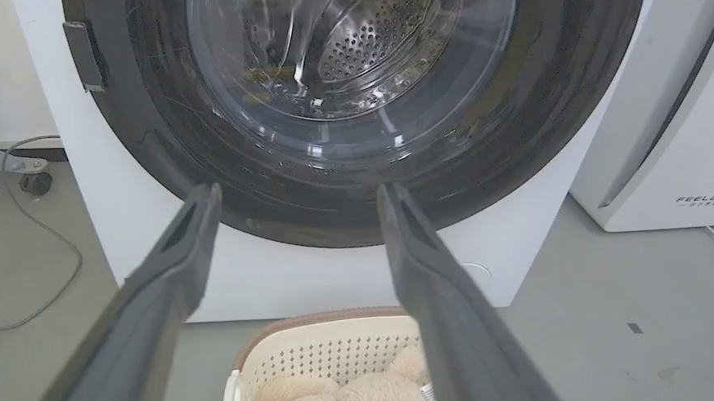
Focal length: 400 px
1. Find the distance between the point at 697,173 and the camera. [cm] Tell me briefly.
In camera coordinates, the point at 697,173 has a depth of 79.8 centimeters.
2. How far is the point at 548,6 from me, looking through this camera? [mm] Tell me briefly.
Measured from the camera, the point at 548,6 is 354 millimeters away.
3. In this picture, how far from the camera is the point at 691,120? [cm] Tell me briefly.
In this image, the depth of the point at 691,120 is roughly 70.7 centimeters.
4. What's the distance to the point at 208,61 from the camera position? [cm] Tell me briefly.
The point at 208,61 sits 37.6 centimeters from the camera.
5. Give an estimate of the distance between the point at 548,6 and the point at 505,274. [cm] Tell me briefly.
The real-world distance between the point at 548,6 and the point at 505,274 is approximately 40.4 centimeters.
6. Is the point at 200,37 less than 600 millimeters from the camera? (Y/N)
Y
